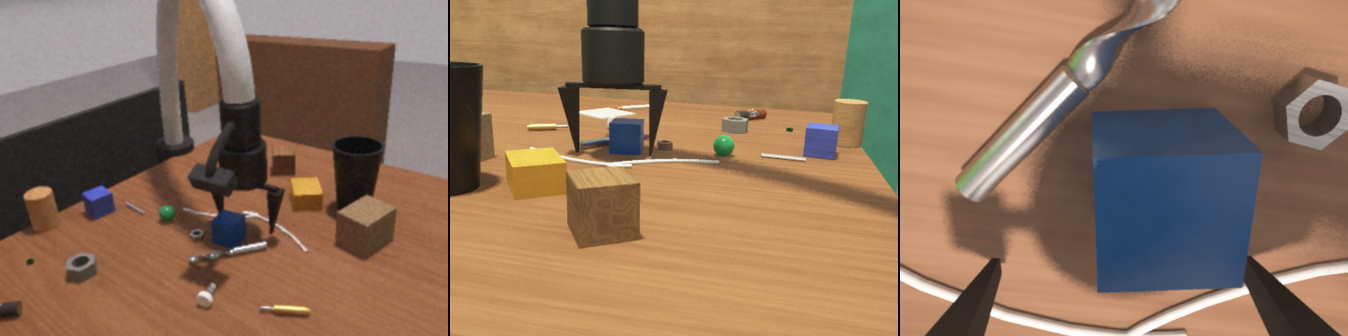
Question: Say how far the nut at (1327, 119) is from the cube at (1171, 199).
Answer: 2.6 in

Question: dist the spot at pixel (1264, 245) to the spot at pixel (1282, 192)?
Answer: 0.9 in

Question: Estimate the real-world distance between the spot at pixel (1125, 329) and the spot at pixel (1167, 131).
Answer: 3.8 in

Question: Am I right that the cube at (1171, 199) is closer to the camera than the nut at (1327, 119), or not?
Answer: Yes

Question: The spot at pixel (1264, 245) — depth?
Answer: 6.1 in

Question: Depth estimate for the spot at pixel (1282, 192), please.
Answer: 5.7 in

